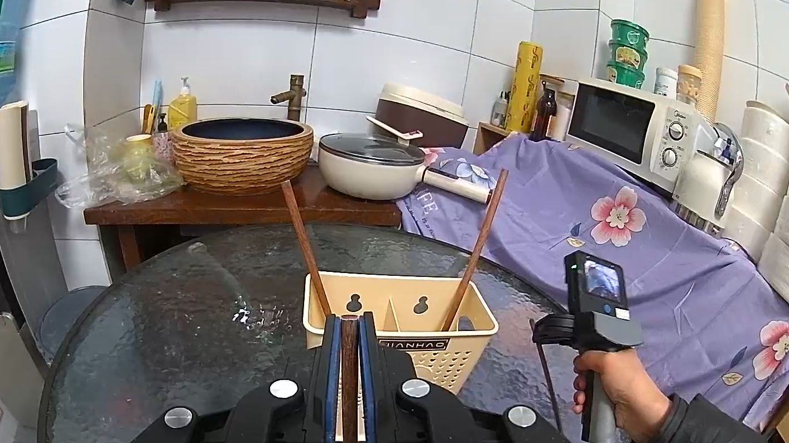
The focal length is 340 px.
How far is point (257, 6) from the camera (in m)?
0.923
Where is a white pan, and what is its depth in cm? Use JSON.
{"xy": [371, 166], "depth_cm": 79.7}
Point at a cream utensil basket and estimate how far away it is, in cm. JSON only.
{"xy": [424, 344], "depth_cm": 23.1}
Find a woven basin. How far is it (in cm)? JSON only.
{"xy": [241, 154], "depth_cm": 72.8}
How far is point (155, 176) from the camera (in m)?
0.749
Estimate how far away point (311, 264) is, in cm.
27.0
